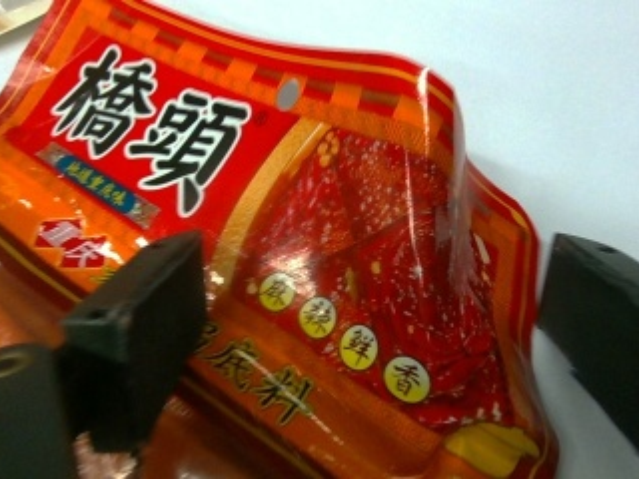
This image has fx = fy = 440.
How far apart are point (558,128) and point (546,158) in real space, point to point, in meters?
0.012 meters
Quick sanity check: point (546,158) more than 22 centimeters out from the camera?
nope
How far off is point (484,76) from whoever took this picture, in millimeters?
136 millimeters
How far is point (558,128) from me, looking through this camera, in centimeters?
12.3 centimeters
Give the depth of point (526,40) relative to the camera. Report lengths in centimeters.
14.1 centimeters
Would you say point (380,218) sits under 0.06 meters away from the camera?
nope
